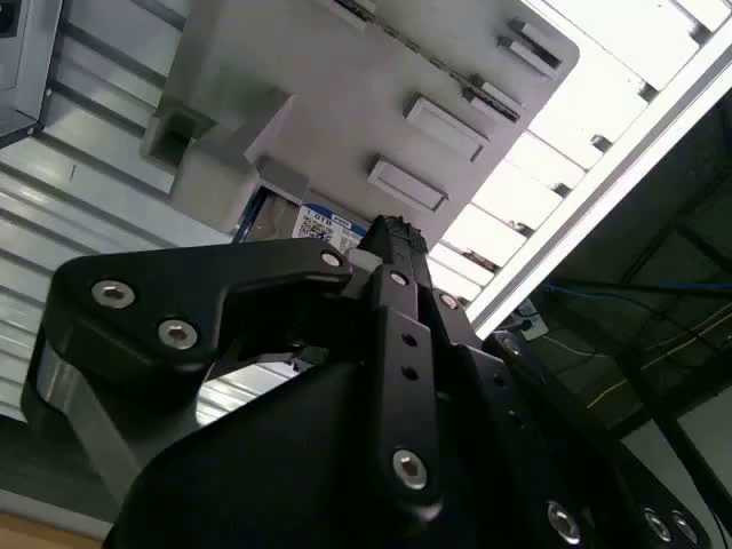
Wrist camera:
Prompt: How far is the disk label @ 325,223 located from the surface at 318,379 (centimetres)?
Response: 22.3 cm

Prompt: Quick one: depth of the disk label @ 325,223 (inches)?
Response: 11.8 in

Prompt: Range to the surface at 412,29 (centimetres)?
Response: 27.1 cm

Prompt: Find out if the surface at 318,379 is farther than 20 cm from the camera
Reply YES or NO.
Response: NO

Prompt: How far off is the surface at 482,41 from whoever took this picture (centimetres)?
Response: 27.4 cm

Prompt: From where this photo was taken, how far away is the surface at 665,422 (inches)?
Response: 48.8 in

